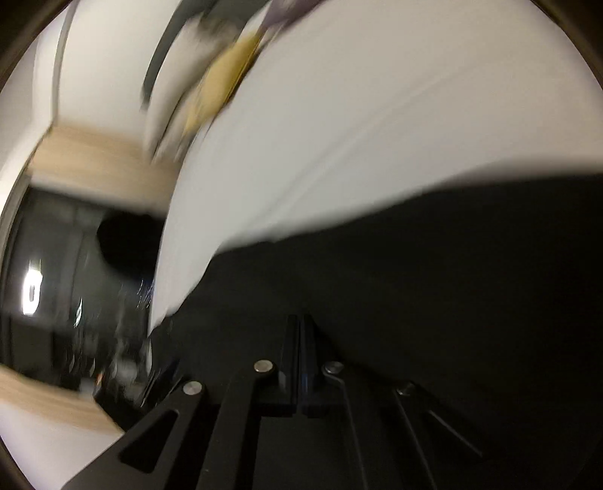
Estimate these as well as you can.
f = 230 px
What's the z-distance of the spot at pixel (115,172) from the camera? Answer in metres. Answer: 1.5 meters
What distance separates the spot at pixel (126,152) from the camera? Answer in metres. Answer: 1.6 meters
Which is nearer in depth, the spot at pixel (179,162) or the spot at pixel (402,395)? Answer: the spot at pixel (402,395)
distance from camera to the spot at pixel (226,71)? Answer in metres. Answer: 0.6 meters
